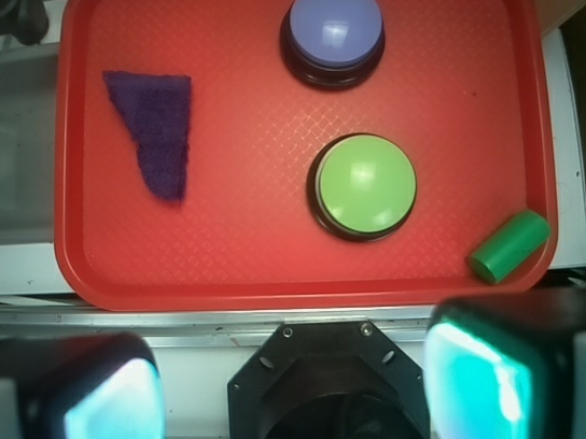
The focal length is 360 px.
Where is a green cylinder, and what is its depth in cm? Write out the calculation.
Position in the image: (507, 245)
Opposite edges: (477, 275), (542, 217)
Span in the image = sqrt((542 - 477)**2 + (275 - 217)**2) = 87 px
True span ~ 7.2 cm
Depth = focal length * true span / span in the image = 360 * 7.2 / 87 = 29.8 cm
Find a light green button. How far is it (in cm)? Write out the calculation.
Position in the image: (366, 186)
Opposite edges: (317, 183), (415, 183)
Span in the image = 415 - 317 = 98 px
True span ~ 7.3 cm
Depth = focal length * true span / span in the image = 360 * 7.3 / 98 = 26.8 cm
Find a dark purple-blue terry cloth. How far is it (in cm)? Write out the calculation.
Position in the image: (154, 127)
Opposite edges: (142, 176), (147, 74)
Span in the image = sqrt((147 - 142)**2 + (176 - 74)**2) = 102 px
True span ~ 8.5 cm
Depth = focal length * true span / span in the image = 360 * 8.5 / 102 = 30.0 cm
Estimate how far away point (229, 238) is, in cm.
29.0
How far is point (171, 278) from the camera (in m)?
0.286
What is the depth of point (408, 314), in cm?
28.8
